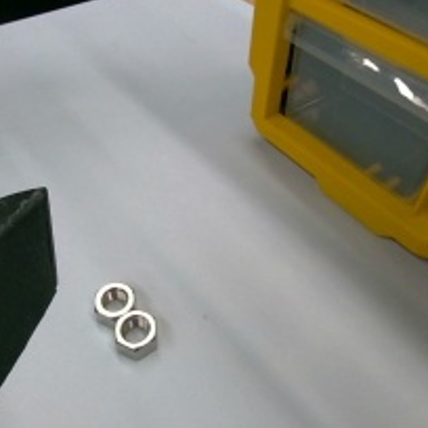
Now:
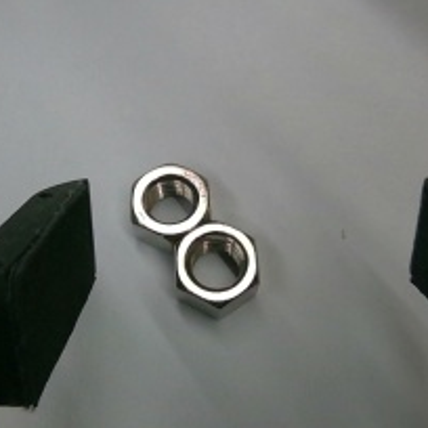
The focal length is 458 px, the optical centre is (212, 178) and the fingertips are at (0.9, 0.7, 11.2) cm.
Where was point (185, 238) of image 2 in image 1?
[121, 318]
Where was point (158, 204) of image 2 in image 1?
[109, 303]
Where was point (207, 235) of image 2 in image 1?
[132, 316]
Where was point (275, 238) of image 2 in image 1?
[169, 318]
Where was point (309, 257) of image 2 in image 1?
[186, 328]
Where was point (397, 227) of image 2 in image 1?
[232, 313]
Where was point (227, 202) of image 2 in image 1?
[145, 300]
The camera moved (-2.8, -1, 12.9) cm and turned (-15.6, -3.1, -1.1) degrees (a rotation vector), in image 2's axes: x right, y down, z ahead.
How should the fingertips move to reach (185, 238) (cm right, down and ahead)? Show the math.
Match in image 1: (121, 318)
Lens distortion: small
Without the rotation = (121, 318) rotated by (15.6, 3.1, 1.1) degrees = (149, 187)
Parallax in y = 187 - 238 = -51 px
Pixels from centre = 187 - 178 = 9 px
Depth = (focal length × move down - pixels from centre × move ahead) / parallax = (458 × (-1) - 9 × 12.9) / (-51) = (-458 - 116.1) / (-51) = -574.1 / (-51) = 11.3 cm
Right of the camera = (x - centre x) × depth / focal length = (185 - 212) × 11.3 / 458 = -0.7 cm
Down from the camera = (y - centre y) × depth / focal length = (238 - 178) × 11.3 / 458 = 1.5 cm
Offset = (right, down, depth) - fingertips = (-0.7, 1.5, 11.3) - (0.9, 0.7, 11.2) = (-1.6, 0.8, 0.1) cm
If I closed now, would that point be between the fingertips? yes
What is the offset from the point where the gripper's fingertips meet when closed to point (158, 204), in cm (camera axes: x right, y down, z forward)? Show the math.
Match in image 1: (109, 303)
Lens distortion: small
Without the rotation = (109, 303) rotated by (15.6, 3.1, 1.1) degrees = (137, 173)
Parallax in y = 173 - 204 = -31 px
Pixels from centre = 173 - 178 = -5 px
Depth = (focal length × move down - pixels from centre × move ahead) / parallax = (458 × (-1) - (-5) × 12.9) / (-31) = (-458 - (-64.5)) / (-31) = -393.5 / (-31) = 12.7 cm
Right of the camera = (x - centre x) × depth / focal length = (158 - 212) × 12.7 / 458 = -1.5 cm
Down from the camera = (y - centre y) × depth / focal length = (204 - 178) × 12.7 / 458 = 0.7 cm
Offset = (right, down, depth) - fingertips = (-1.5, 0.7, 12.7) - (0.9, 0.7, 11.2) = (-2.4, 0.0, 1.5) cm
If I closed now, would that point be between the fingertips? maybe
